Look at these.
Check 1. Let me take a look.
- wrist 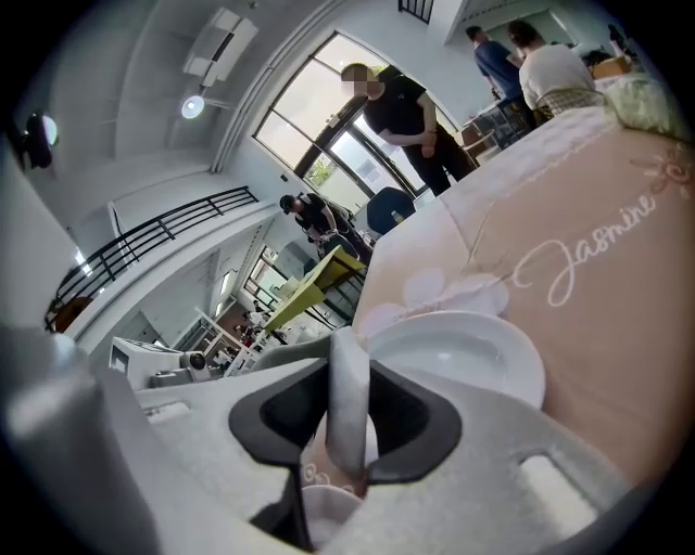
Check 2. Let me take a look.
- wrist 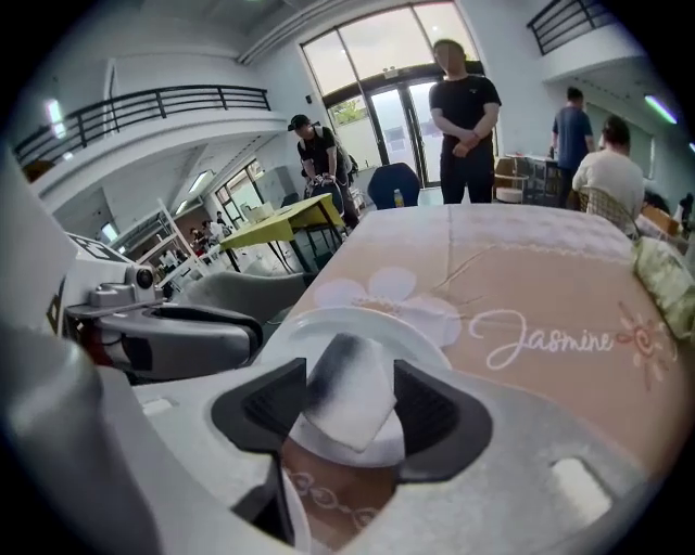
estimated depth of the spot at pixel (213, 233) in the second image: 12 feet.
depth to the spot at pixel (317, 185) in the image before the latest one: 13 feet.
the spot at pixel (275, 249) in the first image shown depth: 16 feet.
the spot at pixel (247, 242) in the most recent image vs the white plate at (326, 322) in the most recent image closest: The white plate at (326, 322) in the most recent image.
